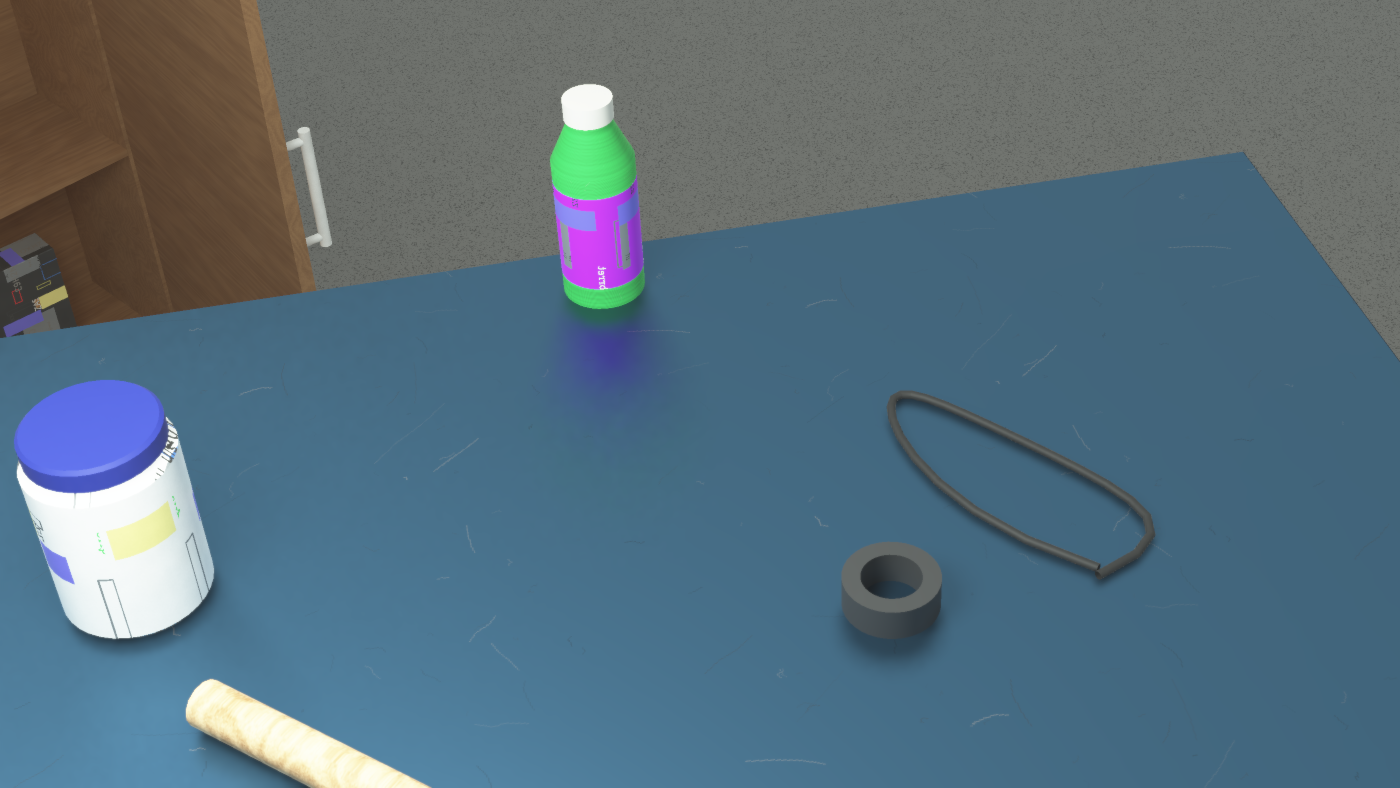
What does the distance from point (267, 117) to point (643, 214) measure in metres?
1.23

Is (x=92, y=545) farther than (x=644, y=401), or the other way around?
(x=644, y=401)

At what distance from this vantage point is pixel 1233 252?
4.179ft

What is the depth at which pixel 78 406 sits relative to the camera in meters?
1.02

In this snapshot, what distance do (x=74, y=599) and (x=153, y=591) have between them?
42 millimetres

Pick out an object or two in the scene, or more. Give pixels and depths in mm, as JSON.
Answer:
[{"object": "bottle", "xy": [596, 203], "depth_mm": 1209}]

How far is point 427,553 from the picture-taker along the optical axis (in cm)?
109.7

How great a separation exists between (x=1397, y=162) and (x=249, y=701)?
2.38 meters

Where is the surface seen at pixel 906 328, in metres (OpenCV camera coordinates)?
(0.125, -0.040, 1.230)

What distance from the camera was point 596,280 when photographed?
1.25 m

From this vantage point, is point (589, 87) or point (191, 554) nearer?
point (191, 554)

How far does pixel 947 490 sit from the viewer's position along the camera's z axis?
1111mm

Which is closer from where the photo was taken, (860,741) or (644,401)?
(860,741)

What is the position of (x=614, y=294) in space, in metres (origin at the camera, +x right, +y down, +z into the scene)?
(-0.053, -0.061, 1.253)

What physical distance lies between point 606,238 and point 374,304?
0.16 metres

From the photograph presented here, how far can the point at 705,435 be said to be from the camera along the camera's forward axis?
3.812 feet

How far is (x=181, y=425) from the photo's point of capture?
1.19m

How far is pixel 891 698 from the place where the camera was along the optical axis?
1003mm
